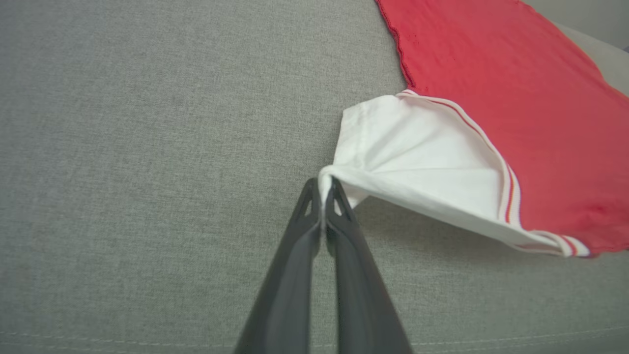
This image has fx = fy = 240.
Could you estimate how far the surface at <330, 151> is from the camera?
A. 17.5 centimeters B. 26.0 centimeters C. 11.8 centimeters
A.
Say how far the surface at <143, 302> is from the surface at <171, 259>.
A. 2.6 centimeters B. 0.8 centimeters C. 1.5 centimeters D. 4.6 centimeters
A.
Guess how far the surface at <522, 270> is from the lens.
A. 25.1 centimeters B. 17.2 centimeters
B.
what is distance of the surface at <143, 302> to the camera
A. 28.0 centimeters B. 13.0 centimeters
B.
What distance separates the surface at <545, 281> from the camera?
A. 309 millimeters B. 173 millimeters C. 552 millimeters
B.
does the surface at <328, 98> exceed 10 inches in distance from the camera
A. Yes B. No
B.
